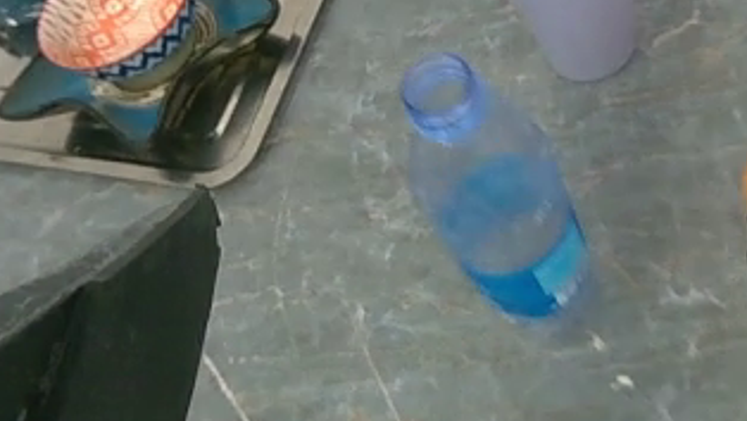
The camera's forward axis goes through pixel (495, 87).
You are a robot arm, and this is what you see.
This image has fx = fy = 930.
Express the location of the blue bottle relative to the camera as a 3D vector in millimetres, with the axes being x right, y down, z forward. (-4, 39, 389)
